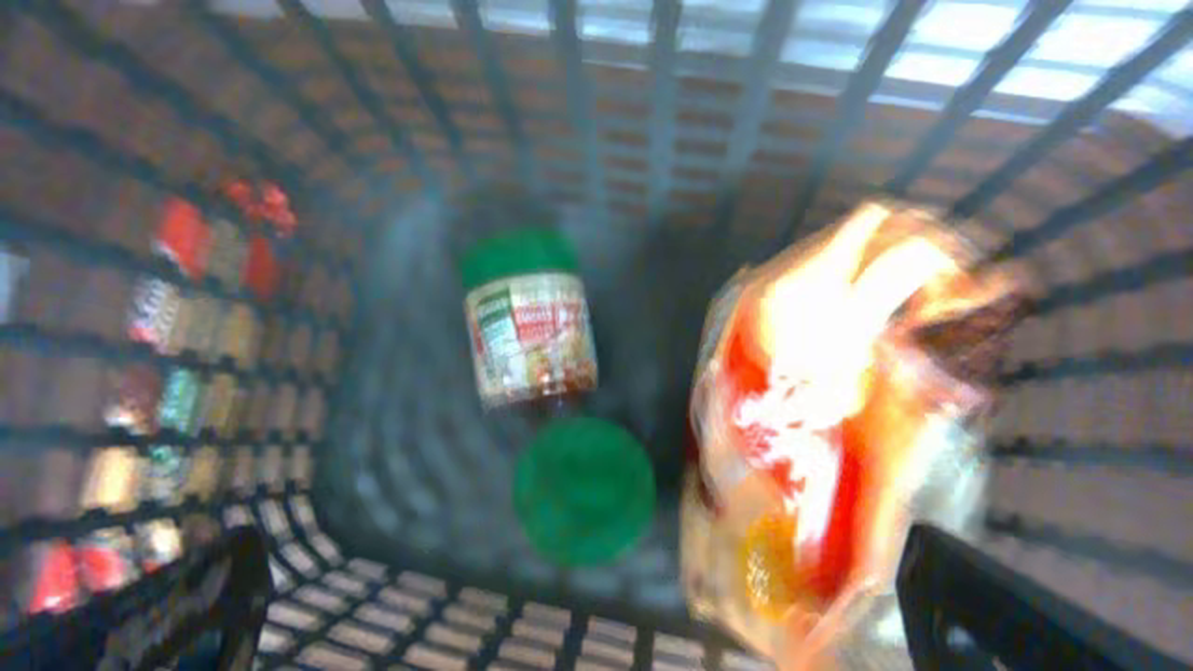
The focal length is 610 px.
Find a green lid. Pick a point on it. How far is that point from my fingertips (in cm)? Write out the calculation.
Where the fingertips would meet: pixel (589, 555), depth ≈ 9.5 cm
Green lid: pixel (582, 476), depth ≈ 28.2 cm
Ahead = object depth - fingertip depth = 28.2 - 9.5 = 18.7 cm
Right of the fingertips ≈ -0.4 cm
Down from the fingertips ≈ 3.2 cm
Distance = sqrt(ahead^2 + right^2 + down^2) = sqrt(18.7^2 + (-0.4)^2 + 3.2^2) = 19.0 cm
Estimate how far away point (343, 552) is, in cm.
34.4
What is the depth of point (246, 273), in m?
0.30
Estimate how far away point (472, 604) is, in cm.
31.0
